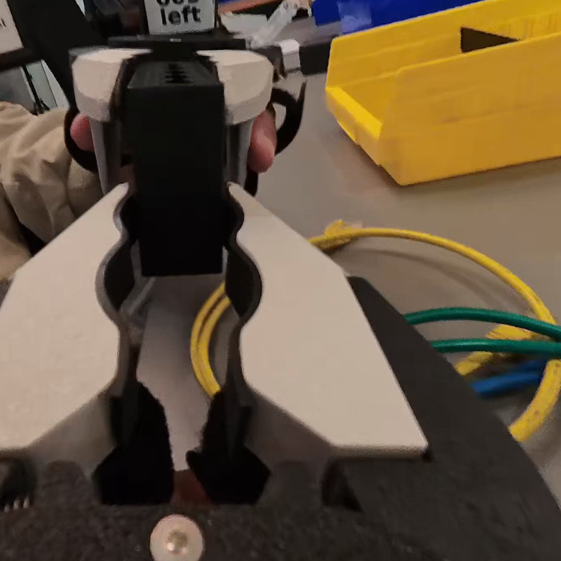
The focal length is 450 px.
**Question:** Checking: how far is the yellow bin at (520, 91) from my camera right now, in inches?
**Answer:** 14.7

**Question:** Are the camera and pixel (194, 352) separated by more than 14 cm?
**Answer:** Yep

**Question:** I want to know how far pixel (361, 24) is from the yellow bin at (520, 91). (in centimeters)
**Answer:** 65.9

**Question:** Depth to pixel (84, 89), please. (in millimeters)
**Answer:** 130

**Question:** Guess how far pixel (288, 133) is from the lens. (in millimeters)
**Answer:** 210

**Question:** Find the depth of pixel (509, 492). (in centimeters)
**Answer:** 6.9

